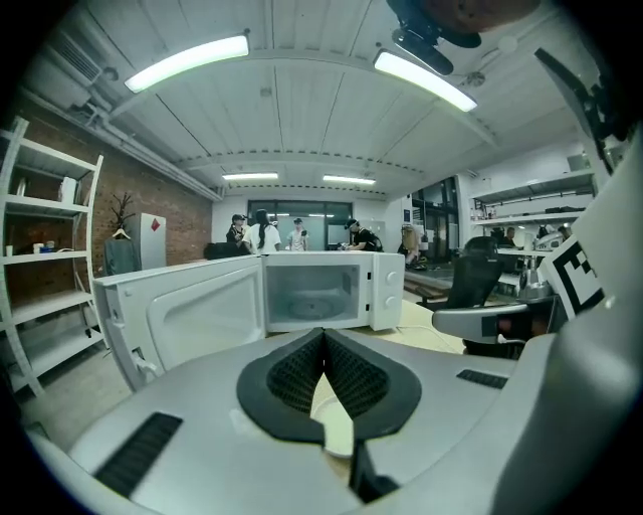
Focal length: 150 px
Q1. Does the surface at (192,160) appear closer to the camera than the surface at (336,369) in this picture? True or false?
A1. False.

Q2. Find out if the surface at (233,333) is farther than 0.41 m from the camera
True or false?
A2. False.

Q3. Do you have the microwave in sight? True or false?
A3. True.

